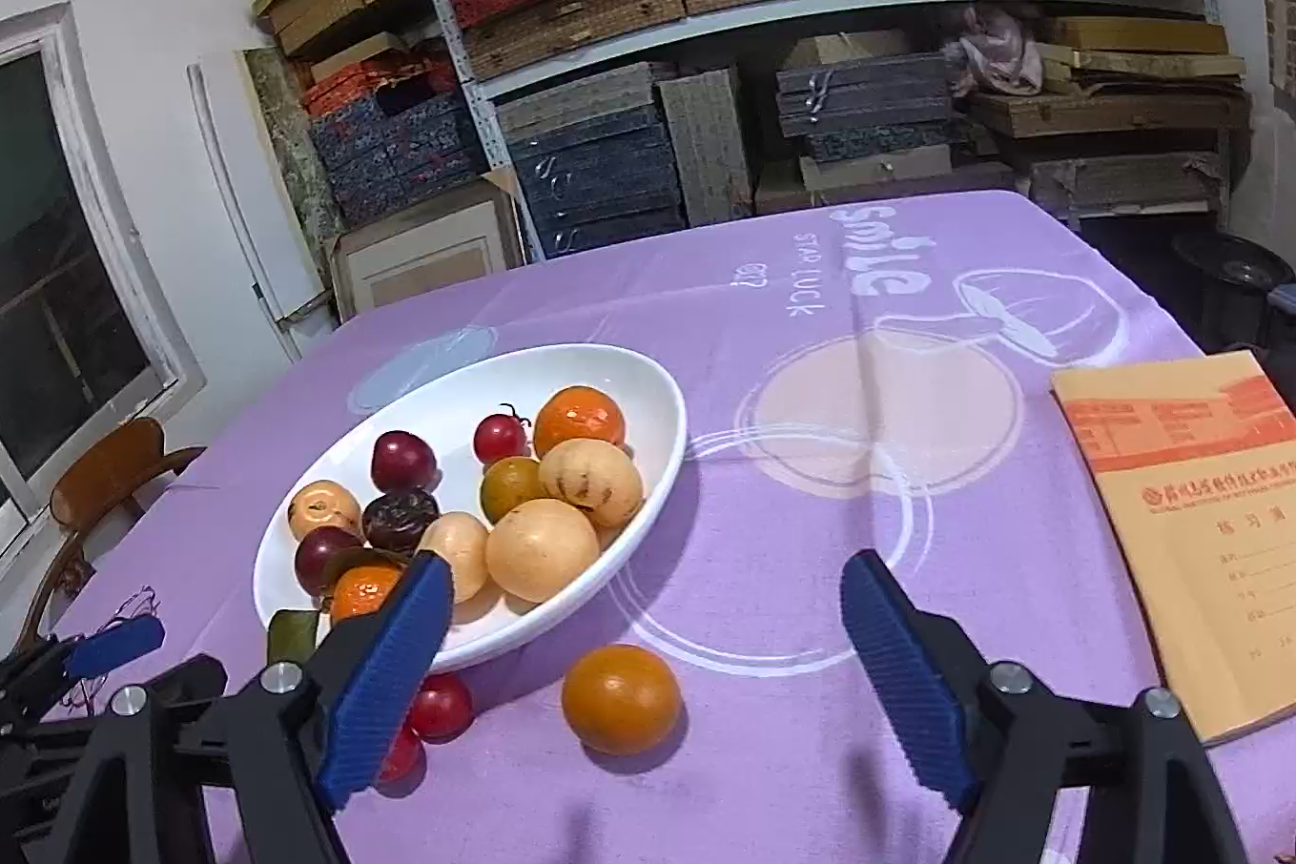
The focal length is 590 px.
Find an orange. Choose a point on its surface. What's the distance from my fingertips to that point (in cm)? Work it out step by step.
Where the fingertips would meet: at (648, 568), depth ~ 12.9 cm
Orange: at (577, 413), depth ~ 27.9 cm
Ahead = object depth - fingertip depth = 27.9 - 12.9 = 15.0 cm
Right of the fingertips ~ -3.3 cm
Down from the fingertips ~ -3.3 cm
Straight-line distance = sqrt(ahead**2 + right**2 + down**2) = sqrt(15.0**2 + (-3.3)**2 + (-3.3)**2) = 15.7 cm
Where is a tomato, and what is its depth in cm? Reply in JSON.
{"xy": [444, 706], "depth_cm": 19.5}
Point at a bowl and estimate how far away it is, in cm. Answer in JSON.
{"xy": [444, 409], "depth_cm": 39.7}
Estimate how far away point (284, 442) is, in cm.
50.6
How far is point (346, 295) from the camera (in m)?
1.55
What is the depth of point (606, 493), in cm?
23.8
